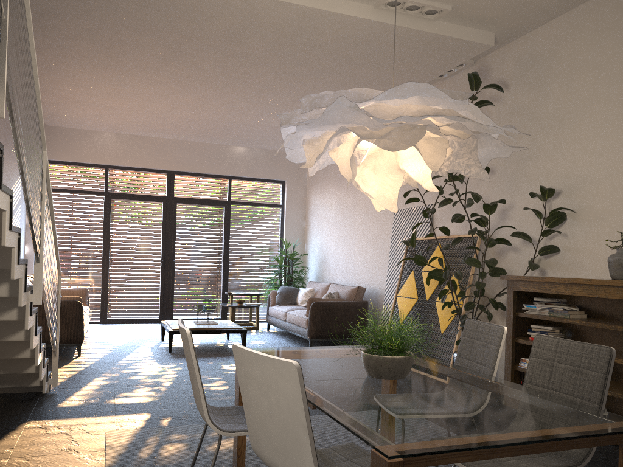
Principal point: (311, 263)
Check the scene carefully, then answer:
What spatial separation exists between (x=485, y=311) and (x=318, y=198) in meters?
5.73

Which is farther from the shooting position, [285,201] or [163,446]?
[285,201]

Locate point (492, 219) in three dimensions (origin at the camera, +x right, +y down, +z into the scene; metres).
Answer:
(1.91, -0.46, 5.69)

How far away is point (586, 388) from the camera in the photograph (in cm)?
221

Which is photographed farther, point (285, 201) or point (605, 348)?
point (285, 201)

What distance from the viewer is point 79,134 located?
31.5 ft

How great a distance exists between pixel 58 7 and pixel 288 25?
6.69 ft

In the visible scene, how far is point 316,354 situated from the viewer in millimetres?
2965

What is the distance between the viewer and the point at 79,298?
664 cm

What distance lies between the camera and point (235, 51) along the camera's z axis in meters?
5.65

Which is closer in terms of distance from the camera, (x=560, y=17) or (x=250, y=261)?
(x=560, y=17)

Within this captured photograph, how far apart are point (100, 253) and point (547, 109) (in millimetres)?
7897

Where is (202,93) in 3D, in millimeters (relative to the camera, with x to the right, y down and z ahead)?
(-1444, -2238, 7123)

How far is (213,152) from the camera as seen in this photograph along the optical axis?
10.4 meters

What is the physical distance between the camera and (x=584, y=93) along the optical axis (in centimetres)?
462

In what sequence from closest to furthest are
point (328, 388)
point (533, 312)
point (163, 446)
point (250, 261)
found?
point (328, 388) < point (163, 446) < point (533, 312) < point (250, 261)

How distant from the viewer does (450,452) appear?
1.48 meters

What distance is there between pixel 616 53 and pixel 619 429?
374cm

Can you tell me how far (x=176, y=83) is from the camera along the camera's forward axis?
6.74 metres

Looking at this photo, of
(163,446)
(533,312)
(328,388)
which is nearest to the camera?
(328,388)

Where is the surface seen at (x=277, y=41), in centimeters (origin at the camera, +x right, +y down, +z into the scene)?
(-34, -221, 537)

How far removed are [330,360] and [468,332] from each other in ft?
2.98

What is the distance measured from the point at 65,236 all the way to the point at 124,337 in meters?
2.64
